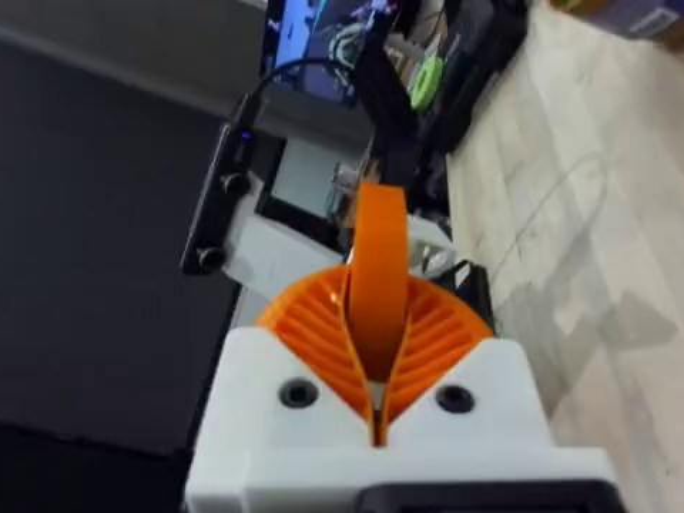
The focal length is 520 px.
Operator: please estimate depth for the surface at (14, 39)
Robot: About 3.08 meters.
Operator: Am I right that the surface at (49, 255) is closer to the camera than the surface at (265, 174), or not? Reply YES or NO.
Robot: YES.
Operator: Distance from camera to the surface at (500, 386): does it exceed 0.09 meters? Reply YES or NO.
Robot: YES.
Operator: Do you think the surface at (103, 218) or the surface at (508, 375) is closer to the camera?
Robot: The surface at (508, 375).
